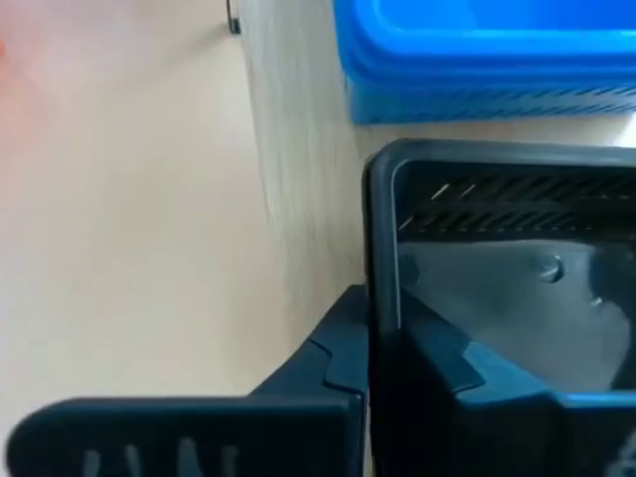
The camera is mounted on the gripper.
Prompt: Find a black basket. Give the pixel, then the depth in centimeters.
Response: (x=545, y=292), 16.1 cm

Prompt: So how far away from us is pixel (x=21, y=56) in this picture? Tell me briefly.
Response: It's about 27.9 cm away.

